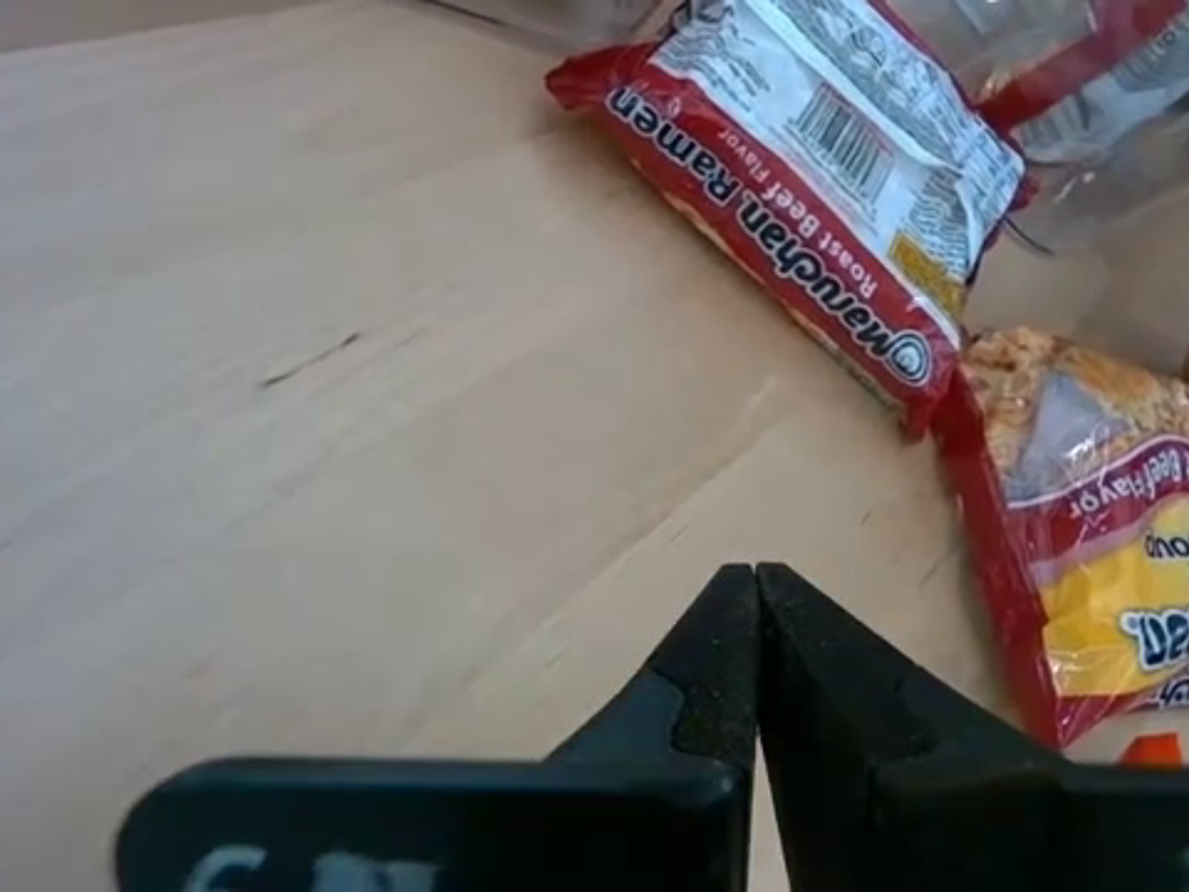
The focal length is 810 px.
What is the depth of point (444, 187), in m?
0.19
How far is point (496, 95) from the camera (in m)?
0.20
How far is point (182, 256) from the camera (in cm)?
15.0
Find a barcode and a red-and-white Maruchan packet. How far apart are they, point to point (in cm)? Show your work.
Barcode: pixel (833, 127), depth ~ 22.0 cm
Red-and-white Maruchan packet: pixel (783, 112), depth ~ 21.1 cm
Offset in the image plane ~ 1.5 cm
Depth offset = 22.0 - 21.1 = 0.9 cm
Total distance = sqrt(offset in the image plane**2 + depth offset**2) = sqrt(1.5**2 + 0.9**2) = 1.7 cm
